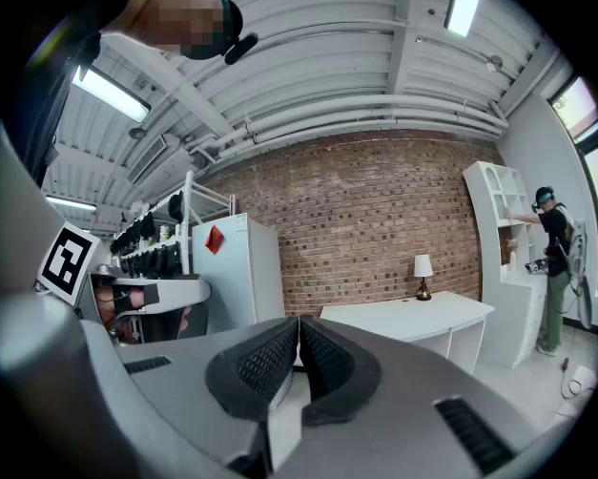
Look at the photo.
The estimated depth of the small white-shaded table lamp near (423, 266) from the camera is 36.7in.
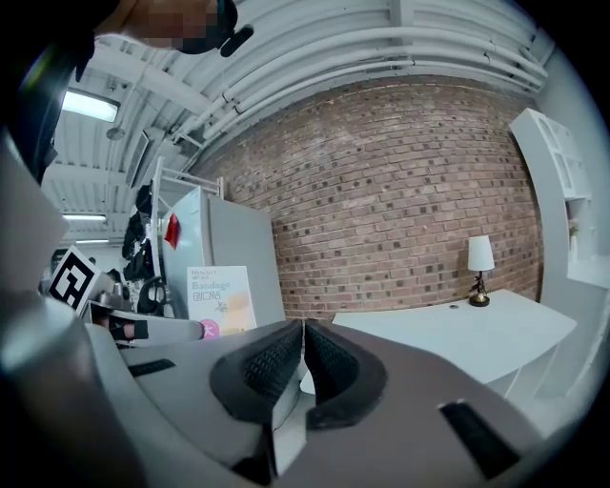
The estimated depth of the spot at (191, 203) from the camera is 20.2in.
